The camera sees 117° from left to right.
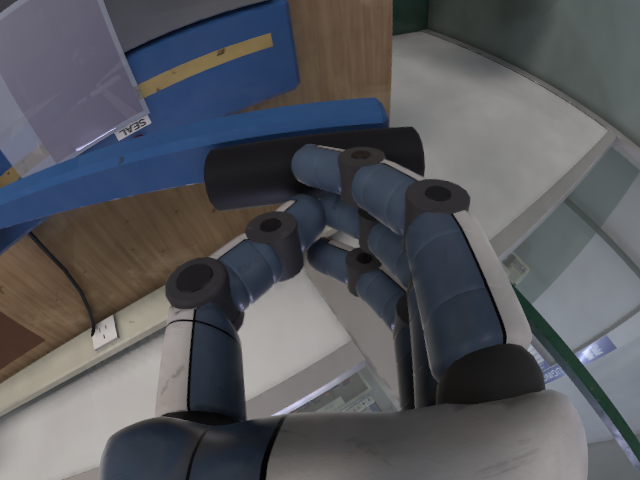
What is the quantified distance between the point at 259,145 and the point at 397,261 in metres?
0.081

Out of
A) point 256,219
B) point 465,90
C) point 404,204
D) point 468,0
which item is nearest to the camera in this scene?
point 404,204

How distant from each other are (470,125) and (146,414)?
1.060 metres

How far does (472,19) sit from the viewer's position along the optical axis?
113.3cm

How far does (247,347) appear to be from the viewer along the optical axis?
0.498 metres

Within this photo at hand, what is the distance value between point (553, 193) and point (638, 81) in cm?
74.1

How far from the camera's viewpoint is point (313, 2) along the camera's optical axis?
325mm

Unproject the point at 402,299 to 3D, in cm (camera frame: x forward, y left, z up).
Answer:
(10.9, -3.0, -2.1)

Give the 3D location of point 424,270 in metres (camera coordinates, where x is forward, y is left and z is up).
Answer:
(0.062, -0.021, -0.006)

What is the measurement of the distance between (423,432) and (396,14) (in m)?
1.726

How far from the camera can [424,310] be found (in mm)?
57

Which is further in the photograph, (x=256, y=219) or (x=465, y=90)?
(x=465, y=90)

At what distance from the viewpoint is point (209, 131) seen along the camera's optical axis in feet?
0.491

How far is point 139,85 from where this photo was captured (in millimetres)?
244

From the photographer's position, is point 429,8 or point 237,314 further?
point 429,8

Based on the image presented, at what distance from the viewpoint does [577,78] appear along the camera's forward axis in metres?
0.850

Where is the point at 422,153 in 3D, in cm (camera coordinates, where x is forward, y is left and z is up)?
(13.0, -4.5, 3.8)

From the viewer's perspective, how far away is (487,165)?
0.707 metres

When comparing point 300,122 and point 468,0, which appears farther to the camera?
point 468,0

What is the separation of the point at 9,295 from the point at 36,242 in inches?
6.44

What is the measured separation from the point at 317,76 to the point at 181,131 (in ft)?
1.056

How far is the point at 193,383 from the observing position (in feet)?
0.206

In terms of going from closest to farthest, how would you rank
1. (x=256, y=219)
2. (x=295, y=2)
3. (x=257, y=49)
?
1. (x=256, y=219)
2. (x=257, y=49)
3. (x=295, y=2)
